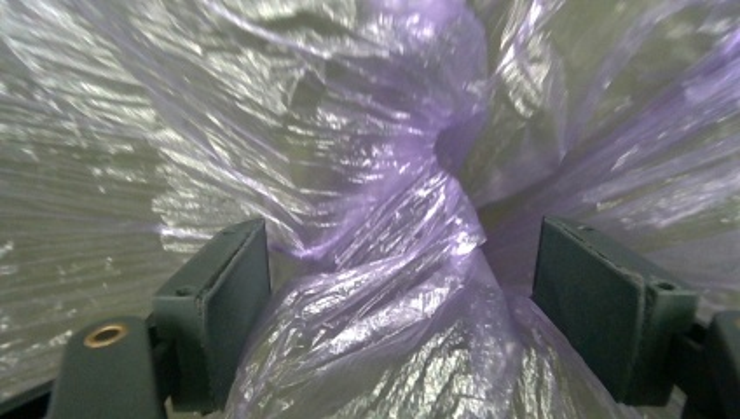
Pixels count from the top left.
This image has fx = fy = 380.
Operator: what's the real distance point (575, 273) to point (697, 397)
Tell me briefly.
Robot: Going straight from point (575, 273) to point (697, 397) covers 1.1 in.
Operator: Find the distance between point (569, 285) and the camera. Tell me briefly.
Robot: The distance between the lens and point (569, 285) is 3.3 in.
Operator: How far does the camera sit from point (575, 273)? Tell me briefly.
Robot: The z-distance from the camera to point (575, 273) is 3.3 in.
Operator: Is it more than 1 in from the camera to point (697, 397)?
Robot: yes
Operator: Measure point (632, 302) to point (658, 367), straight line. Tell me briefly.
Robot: Taking depth into account, point (632, 302) and point (658, 367) are 0.5 in apart.
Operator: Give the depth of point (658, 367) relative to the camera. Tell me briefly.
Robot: Point (658, 367) appears at a camera distance of 2.6 in.
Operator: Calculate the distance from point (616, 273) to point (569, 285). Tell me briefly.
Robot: In the real scene, point (616, 273) and point (569, 285) are separated by 0.6 in, point to point.
